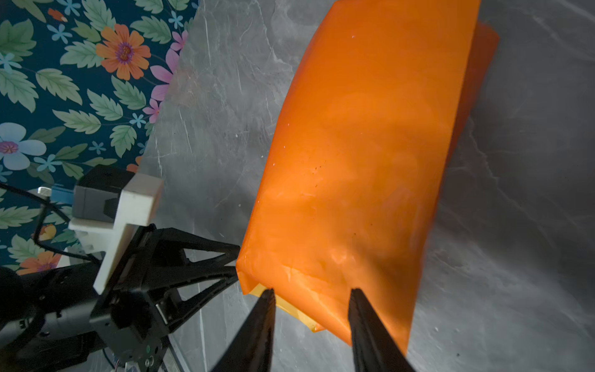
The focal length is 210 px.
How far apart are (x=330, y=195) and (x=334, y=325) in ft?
0.238

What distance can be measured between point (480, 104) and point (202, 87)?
43.6 centimetres

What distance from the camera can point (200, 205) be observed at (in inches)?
14.02

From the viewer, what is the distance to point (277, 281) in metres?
0.147

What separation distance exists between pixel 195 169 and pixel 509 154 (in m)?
0.413

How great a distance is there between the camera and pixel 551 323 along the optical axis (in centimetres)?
12.6

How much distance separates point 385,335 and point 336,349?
17.2cm

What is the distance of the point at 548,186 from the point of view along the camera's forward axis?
134mm

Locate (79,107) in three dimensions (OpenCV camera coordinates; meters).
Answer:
(-0.466, -0.159, 0.474)

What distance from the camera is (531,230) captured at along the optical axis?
5.38 inches

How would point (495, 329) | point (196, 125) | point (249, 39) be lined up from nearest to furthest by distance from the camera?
point (495, 329) < point (249, 39) < point (196, 125)

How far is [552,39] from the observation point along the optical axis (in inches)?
5.59

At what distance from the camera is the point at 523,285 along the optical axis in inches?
5.34

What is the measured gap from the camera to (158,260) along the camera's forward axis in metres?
0.215

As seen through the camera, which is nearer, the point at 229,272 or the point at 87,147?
the point at 229,272

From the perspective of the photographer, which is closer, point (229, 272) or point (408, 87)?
point (408, 87)

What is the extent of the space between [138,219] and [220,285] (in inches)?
4.19

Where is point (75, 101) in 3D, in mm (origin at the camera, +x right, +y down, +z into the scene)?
(-466, -167, 466)

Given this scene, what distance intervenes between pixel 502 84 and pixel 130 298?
1.144 feet

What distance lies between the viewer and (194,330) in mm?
320

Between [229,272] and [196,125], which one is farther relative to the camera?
[196,125]

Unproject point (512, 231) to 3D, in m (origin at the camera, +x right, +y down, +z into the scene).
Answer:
(0.155, 0.031, 0.142)

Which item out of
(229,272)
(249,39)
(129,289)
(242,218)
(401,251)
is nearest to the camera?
(401,251)
